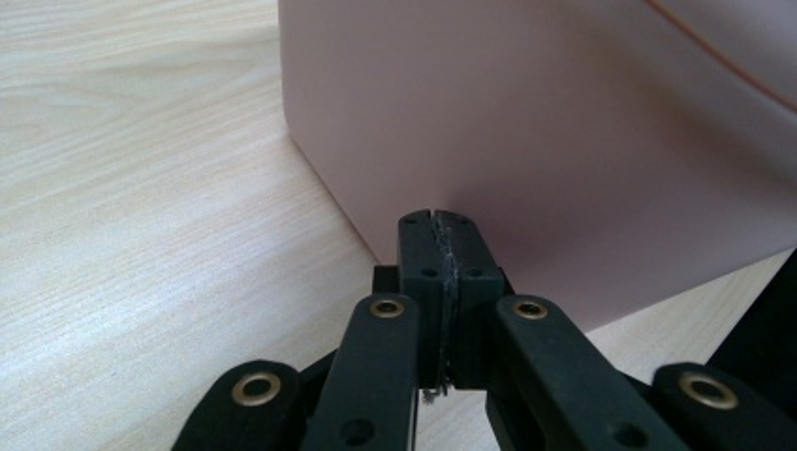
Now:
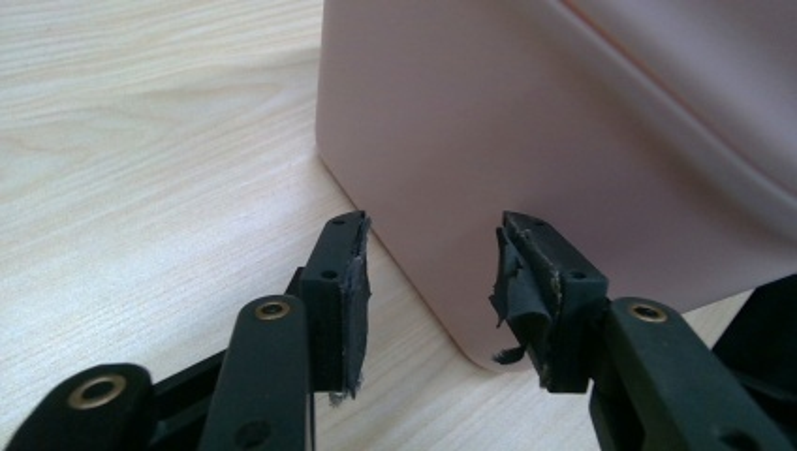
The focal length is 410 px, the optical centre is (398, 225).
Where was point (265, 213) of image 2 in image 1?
[228, 194]
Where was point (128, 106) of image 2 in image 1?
[87, 82]
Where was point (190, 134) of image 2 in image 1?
[152, 111]
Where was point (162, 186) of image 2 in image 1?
[118, 166]
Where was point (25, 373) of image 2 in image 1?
out of view
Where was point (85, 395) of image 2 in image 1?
on the gripper
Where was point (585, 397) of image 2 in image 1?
hidden
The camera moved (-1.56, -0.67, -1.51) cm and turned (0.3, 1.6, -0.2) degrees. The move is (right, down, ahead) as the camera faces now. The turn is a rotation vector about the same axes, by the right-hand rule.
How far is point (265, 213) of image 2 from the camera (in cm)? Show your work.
Same point in image 1: (228, 194)
Lens distortion: small
With the camera's turn undone = (228, 194) rotated by (-0.3, -1.6, 0.2) degrees = (215, 195)
Parallax in x = 215 - 265 = -50 px
Pixels from centre = 215 - 398 = -183 px
Depth = (focal length * move right - pixels from centre * move ahead) / parallax = (410 * (-1.56) - (-183) * (-1.51)) / (-50) = (-639.6 - 276.33) / (-50) = -915.93 / (-50) = 18.3 cm
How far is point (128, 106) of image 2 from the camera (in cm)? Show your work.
Same point in image 1: (87, 82)
Lens distortion: small
With the camera's turn undone = (87, 82) rotated by (-0.3, -1.6, 0.2) degrees = (70, 80)
Parallax in x = 70 - 128 = -58 px
Pixels from centre = 70 - 398 = -328 px
Depth = (focal length * move right - pixels from centre * move ahead) / parallax = (410 * (-1.56) - (-328) * (-1.51)) / (-58) = (-639.6 - 495.28) / (-58) = -1134.88 / (-58) = 19.6 cm
